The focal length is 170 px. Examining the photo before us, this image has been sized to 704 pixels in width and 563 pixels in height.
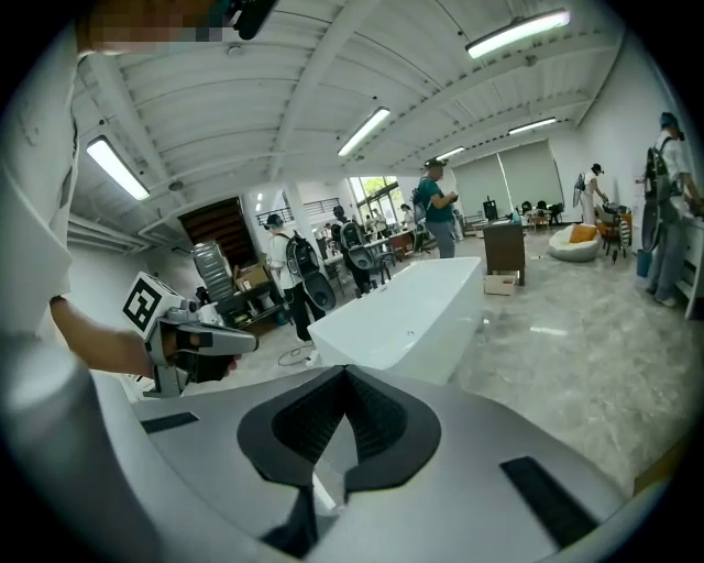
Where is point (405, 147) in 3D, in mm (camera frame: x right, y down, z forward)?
(1345, -3284, 3309)

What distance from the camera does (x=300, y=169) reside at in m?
3.02

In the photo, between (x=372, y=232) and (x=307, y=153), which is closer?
(x=307, y=153)

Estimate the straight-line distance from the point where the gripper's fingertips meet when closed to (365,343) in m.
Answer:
1.28

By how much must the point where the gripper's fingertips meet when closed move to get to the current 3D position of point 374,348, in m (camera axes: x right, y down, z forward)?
(0.214, 0.510, 1.248)

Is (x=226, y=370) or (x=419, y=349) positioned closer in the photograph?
(x=226, y=370)

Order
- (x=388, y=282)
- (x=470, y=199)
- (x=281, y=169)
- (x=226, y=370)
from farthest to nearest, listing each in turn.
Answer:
(x=470, y=199) → (x=281, y=169) → (x=388, y=282) → (x=226, y=370)

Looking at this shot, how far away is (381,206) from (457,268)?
3987 millimetres

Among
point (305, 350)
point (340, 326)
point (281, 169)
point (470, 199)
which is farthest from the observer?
point (470, 199)

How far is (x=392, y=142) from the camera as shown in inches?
116.07

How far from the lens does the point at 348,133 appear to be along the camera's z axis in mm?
2302

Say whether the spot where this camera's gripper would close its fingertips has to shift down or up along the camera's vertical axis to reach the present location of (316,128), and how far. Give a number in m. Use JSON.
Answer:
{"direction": "up", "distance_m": 2.376}

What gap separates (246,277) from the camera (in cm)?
258.6

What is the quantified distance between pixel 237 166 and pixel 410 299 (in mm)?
3299

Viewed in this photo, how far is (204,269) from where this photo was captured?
2.46 metres

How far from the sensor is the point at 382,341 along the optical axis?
4.632ft

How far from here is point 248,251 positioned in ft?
11.66

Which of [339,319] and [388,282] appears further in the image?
[388,282]

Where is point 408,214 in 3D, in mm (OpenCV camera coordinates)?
(1558, -1794, 4131)

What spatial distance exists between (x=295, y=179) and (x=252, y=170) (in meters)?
0.86

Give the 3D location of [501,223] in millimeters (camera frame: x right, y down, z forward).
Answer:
(1738, -673, 1471)

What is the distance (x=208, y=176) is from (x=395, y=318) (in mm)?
3439

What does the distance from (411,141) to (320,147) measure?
2174 millimetres

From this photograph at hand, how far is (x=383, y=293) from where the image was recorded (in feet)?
4.71

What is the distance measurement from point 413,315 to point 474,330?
2.008 ft

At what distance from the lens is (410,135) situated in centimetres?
278.0

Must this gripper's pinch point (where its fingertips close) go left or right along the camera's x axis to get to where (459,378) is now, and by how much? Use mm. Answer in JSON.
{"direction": "right", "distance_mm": 745}
